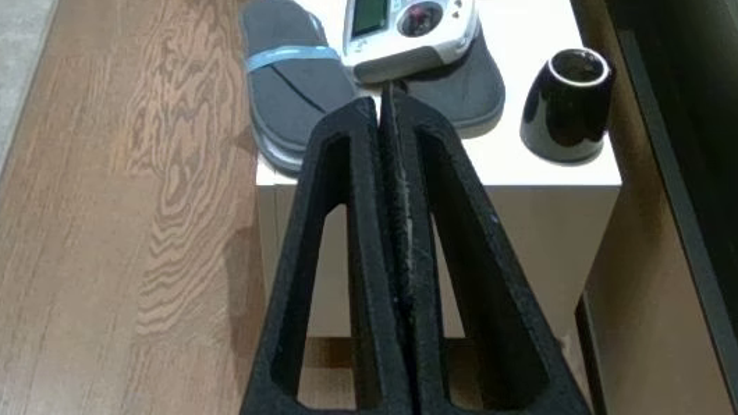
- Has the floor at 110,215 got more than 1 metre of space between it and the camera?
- Yes.
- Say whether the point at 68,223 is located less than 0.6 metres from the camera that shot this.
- No.
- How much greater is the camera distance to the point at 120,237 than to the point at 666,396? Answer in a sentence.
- The gap is 0.37 metres.
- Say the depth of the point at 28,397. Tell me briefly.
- Close to 1.17 metres.
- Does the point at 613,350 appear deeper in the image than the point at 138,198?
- No.
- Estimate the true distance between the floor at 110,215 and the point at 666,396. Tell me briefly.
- About 0.84 metres apart.
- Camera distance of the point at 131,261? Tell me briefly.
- Somewhere near 1.32 metres.
